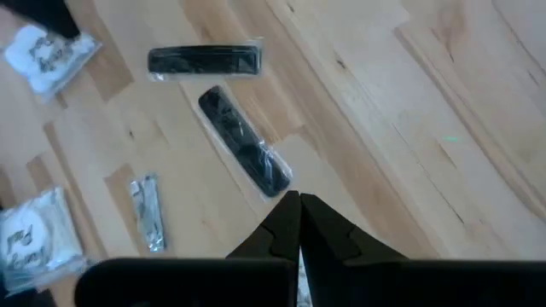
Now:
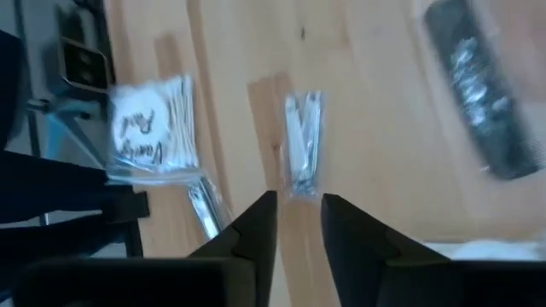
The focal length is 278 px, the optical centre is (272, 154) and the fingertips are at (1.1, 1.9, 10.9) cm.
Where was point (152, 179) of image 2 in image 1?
[46, 277]
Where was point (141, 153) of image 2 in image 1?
[28, 261]
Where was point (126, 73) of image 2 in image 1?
[11, 199]
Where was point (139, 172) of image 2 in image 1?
[33, 276]
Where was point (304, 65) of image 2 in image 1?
[137, 154]
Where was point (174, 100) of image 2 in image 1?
[48, 209]
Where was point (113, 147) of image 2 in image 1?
[5, 264]
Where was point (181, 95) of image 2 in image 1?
[52, 204]
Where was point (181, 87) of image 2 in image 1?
[52, 197]
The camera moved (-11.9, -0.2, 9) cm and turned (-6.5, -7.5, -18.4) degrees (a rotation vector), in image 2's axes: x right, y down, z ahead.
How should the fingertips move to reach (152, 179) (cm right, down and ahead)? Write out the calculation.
Match in image 1: (46, 277)
Lens distortion: small
Without the rotation = (46, 277) rotated by (6.5, 7.5, 18.4) degrees = (87, 170)
Parallax in x = 87 - 152 = -65 px
Pixels from centre = 87 - 272 = -185 px
Depth = (focal length * move right - pixels from centre * move ahead) / parallax = (278 * (-11.9) - (-185) * 9) / (-65) = (-3308.2 - (-1665)) / (-65) = -1643.2 / (-65) = 25.3 cm
Right of the camera = (x - centre x) * depth / focal length = (152 - 272) * 25.3 / 278 = -10.9 cm
Down from the camera = (y - centre y) * depth / focal length = (179 - 154) * 25.3 / 278 = 2.3 cm
From the fingertips = (right, down, depth) - fingertips = (-10.9, 2.3, 25.3) - (1.1, 1.9, 10.9) = (-12.0, 0.4, 14.4) cm
Between the fingers? no
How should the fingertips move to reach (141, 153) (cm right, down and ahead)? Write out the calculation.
Match in image 1: (28, 261)
Lens distortion: small
Without the rotation = (28, 261) rotated by (6.5, 7.5, 18.4) degrees = (76, 152)
Parallax in x = 76 - 141 = -65 px
Pixels from centre = 76 - 272 = -196 px
Depth = (focal length * move right - pixels from centre * move ahead) / parallax = (278 * (-11.9) - (-196) * 9) / (-65) = (-3308.2 - (-1764)) / (-65) = -1544.2 / (-65) = 23.8 cm
Right of the camera ~ -11.4 cm
Down from the camera ~ -0.1 cm
From the fingertips = (right, down, depth) - fingertips = (-11.4, -0.1, 23.8) - (1.1, 1.9, 10.9) = (-12.5, -2.0, 12.9) cm
Between the fingers? no
